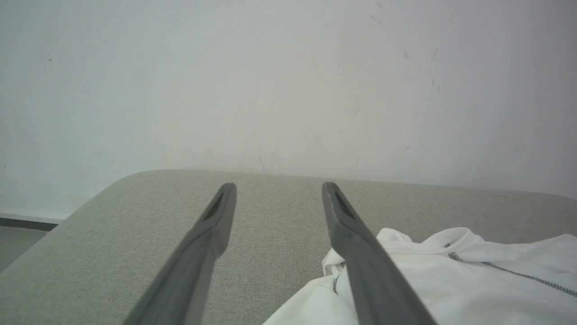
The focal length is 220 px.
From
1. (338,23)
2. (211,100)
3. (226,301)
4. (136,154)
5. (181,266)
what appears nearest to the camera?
(181,266)

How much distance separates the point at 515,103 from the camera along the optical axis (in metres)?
0.521

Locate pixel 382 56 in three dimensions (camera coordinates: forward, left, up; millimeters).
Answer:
(491, -215, 227)

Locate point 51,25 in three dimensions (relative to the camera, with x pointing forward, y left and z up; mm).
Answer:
(481, 547, 311)

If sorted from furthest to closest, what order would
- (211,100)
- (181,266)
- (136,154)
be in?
(136,154) > (211,100) > (181,266)

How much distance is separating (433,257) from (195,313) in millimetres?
263

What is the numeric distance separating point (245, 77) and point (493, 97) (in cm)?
60.1

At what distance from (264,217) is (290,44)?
1.235 feet

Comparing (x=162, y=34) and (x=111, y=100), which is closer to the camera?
(x=162, y=34)

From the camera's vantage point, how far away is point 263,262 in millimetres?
260

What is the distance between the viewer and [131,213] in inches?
13.39

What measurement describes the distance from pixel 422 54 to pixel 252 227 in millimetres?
512

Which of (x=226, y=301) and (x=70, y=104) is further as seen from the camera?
(x=70, y=104)

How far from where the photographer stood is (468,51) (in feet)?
1.564

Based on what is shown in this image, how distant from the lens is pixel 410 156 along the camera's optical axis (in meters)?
0.597

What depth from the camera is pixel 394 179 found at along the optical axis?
2.064 feet

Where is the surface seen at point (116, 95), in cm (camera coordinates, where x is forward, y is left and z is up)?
(55.4, 43.1, 15.8)

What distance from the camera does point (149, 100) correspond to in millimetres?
556

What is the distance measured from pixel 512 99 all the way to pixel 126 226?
0.844m

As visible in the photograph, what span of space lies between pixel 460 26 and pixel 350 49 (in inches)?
9.35

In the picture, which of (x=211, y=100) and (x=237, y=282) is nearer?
(x=237, y=282)

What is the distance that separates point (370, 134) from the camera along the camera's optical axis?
57.4 centimetres

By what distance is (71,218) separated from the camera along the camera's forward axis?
1.099 feet
